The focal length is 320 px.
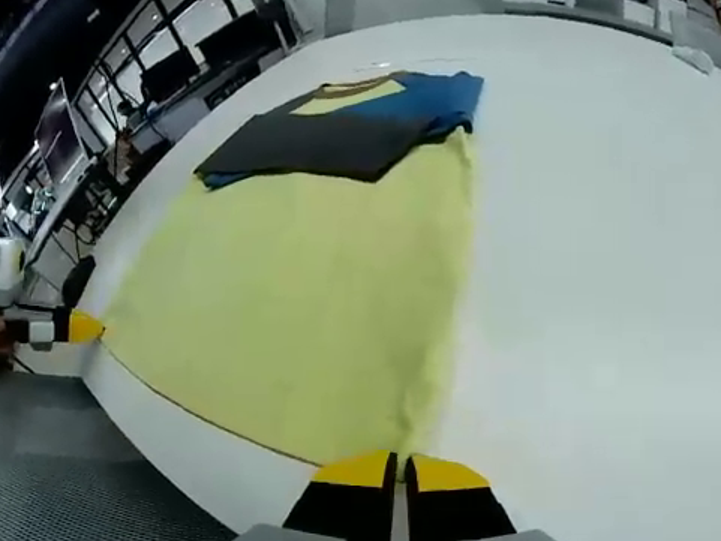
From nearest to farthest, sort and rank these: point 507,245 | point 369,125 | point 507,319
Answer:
1. point 507,319
2. point 507,245
3. point 369,125

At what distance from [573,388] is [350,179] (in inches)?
7.94

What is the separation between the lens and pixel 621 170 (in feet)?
0.538

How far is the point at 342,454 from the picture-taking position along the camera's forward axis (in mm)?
118

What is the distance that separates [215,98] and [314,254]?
7.369ft

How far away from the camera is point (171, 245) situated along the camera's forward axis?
28.7cm

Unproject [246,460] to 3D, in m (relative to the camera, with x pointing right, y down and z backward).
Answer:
(-0.060, 0.093, -0.131)

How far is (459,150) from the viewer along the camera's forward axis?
215 mm

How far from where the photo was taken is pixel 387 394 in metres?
0.129

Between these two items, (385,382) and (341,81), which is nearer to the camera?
(385,382)

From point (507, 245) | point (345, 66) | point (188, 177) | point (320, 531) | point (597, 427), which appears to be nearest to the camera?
point (320, 531)

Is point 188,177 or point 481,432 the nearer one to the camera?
point 481,432

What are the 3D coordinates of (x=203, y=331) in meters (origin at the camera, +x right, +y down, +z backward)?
(-0.107, 0.038, -0.192)

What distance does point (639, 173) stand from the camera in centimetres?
15.7

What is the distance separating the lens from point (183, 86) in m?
2.148

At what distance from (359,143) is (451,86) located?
136 millimetres

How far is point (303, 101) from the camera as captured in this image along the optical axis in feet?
1.341

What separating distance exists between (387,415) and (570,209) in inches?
6.17

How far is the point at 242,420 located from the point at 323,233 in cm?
12.4

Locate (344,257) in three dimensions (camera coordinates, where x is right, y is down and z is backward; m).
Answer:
(-0.010, -0.008, -0.186)

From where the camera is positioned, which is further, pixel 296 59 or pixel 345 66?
pixel 296 59

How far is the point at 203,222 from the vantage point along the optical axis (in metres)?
0.283

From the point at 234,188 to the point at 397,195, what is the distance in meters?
0.185
